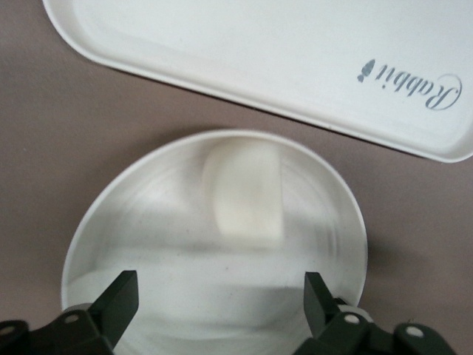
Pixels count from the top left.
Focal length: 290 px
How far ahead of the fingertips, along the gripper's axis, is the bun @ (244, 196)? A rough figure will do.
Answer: approximately 2 cm
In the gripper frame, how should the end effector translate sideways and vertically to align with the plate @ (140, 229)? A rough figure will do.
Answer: left: 5 cm, up: 3 cm
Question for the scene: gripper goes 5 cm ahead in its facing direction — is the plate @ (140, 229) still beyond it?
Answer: no
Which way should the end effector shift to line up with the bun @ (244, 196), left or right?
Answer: right
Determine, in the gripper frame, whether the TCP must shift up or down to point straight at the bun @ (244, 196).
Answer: up
